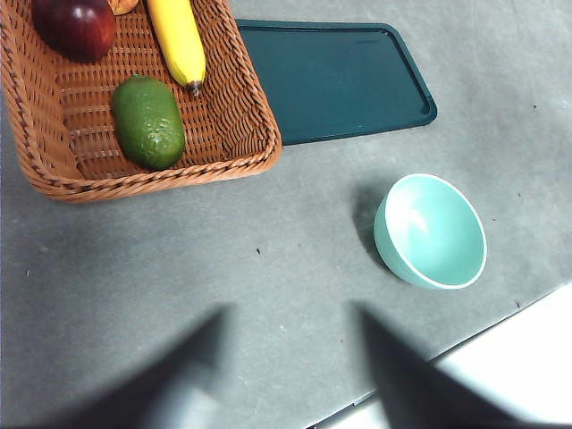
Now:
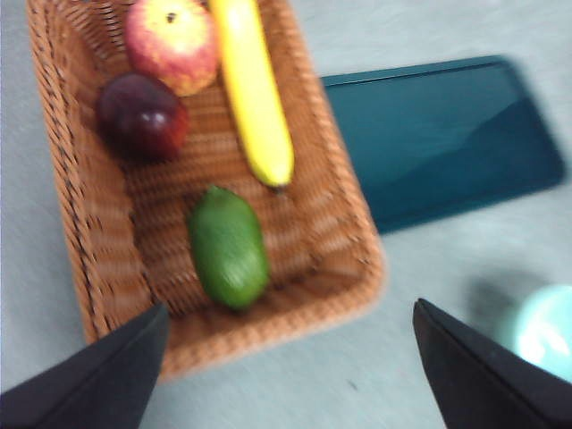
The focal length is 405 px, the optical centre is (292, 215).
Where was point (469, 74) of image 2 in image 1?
[358, 35]
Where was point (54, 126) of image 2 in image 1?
out of view
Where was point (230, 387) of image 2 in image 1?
[149, 245]
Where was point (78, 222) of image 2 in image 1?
[15, 78]
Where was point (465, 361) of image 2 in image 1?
on the gripper
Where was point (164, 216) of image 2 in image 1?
[90, 105]
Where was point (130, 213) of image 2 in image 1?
[60, 97]
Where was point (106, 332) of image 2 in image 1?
[38, 158]
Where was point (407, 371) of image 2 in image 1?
[303, 244]
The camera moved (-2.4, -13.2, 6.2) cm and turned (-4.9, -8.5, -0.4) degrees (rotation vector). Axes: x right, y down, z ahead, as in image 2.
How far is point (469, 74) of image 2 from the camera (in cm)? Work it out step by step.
In image 1: (358, 35)
Lens distortion: small
Without the rotation = (358, 35) rotated by (4.9, 8.5, 0.4) degrees = (428, -15)
Parallax in y = -15 − 74 = -89 px
Pixels from centre = -15 − 215 = -230 px
Depth = (focal length × move down − pixels from centre × move ahead) / parallax = (405 × (-13.2) − (-230) × 6.2) / (-89) = (-5346 − (-1426)) / (-89) = -3920 / (-89) = 44.0 cm
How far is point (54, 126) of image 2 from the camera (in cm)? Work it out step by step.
In image 1: out of view, so can't triangulate
Depth by eye ≈ 26.5 cm
